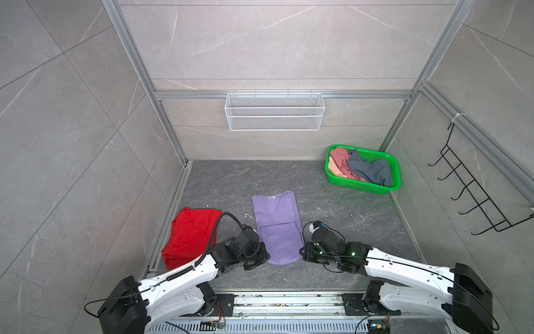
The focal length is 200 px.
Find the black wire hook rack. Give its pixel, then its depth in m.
(458, 166), 0.734 m
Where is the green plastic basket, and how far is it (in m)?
(358, 169), 1.058 m
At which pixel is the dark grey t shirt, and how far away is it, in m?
(378, 171), 1.084 m
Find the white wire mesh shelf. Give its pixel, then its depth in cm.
(242, 114), 89.5 cm
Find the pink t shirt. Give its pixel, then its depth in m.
(338, 165), 1.060 m
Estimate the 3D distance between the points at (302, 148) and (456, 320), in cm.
93.0
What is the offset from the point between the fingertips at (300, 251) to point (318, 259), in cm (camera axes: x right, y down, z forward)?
4.6, -1.2, -11.3
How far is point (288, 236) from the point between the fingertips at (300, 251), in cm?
13.3
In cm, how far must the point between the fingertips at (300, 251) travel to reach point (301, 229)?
14.5
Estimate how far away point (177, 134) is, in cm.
112.0
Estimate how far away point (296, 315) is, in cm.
73.9
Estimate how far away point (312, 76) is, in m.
0.886
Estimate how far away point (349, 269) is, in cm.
57.1
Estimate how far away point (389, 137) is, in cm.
111.2
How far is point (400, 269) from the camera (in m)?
0.496
